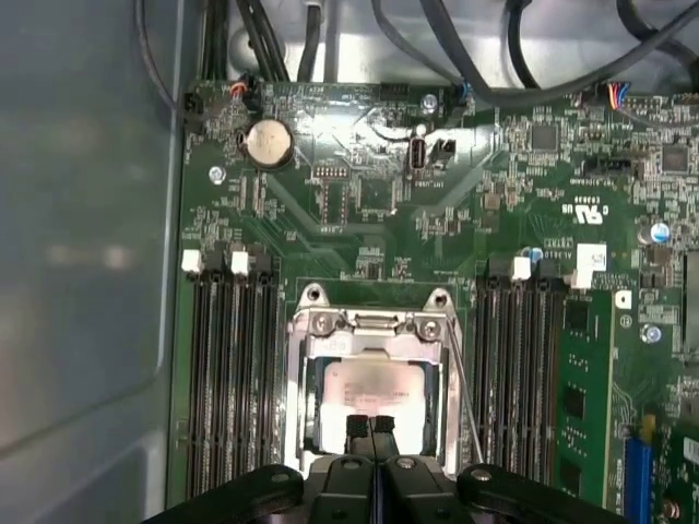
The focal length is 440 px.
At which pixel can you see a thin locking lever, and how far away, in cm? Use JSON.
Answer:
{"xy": [464, 382], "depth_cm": 18.7}

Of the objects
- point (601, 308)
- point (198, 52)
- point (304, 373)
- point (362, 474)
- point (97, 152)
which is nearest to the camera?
point (362, 474)

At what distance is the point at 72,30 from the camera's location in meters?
0.122

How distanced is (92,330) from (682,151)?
247 mm

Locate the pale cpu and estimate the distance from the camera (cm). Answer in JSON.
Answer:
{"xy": [366, 391], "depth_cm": 18.4}

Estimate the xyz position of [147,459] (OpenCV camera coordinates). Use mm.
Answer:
(-86, 83, 185)

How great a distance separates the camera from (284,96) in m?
0.197

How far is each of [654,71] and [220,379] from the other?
0.808ft

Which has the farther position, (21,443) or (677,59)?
(677,59)

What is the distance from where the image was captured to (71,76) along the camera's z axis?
0.400ft

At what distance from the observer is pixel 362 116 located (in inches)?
7.69

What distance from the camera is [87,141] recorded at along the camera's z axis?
0.433ft

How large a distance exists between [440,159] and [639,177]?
0.287 feet

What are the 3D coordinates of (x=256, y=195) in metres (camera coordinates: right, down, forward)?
(-0.041, -0.032, 0.195)

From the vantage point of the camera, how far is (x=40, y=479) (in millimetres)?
119

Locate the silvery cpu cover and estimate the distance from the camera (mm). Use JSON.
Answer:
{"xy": [370, 325], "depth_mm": 186}

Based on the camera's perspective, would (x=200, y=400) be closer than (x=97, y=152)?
No

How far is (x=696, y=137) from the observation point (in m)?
0.190

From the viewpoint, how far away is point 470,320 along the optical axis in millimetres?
190

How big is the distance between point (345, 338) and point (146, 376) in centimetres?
8.3
